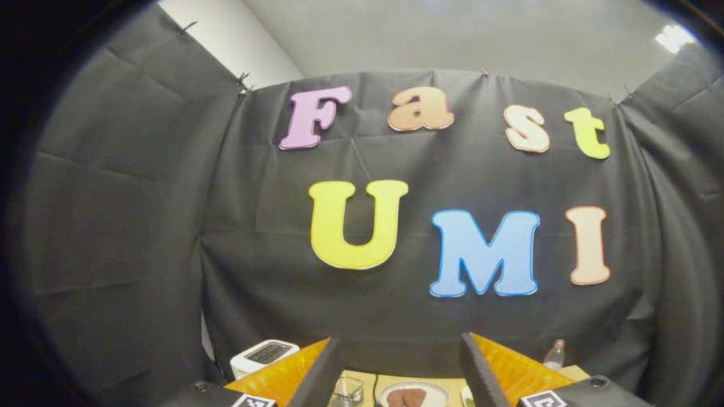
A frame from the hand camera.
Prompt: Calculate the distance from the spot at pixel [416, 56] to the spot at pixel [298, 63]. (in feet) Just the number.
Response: 4.5

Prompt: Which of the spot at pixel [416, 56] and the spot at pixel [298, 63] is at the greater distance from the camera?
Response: spot at pixel [298, 63]

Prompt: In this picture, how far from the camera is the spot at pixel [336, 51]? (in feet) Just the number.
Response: 7.7

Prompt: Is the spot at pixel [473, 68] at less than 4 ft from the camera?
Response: No.

